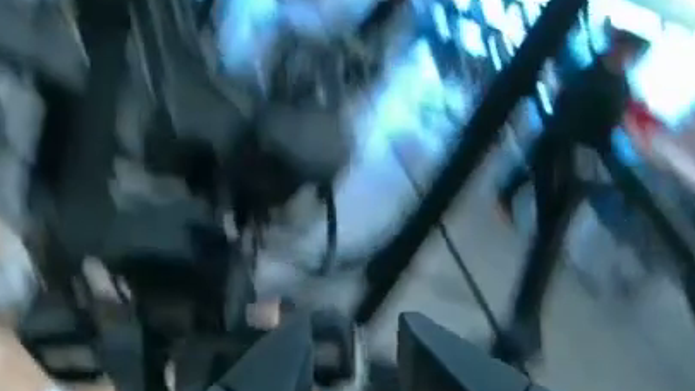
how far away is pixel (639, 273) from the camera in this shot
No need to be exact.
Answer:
3779 millimeters
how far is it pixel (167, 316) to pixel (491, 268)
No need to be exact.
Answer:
3251 millimeters
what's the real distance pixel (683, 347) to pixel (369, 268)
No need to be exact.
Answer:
3728 millimeters
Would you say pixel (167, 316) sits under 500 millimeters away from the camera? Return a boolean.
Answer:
true
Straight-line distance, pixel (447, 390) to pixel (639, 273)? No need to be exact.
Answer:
4185 millimeters
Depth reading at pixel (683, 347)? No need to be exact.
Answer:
3624 millimeters
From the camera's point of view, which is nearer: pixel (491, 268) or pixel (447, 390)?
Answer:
pixel (447, 390)
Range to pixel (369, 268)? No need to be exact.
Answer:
668 millimeters
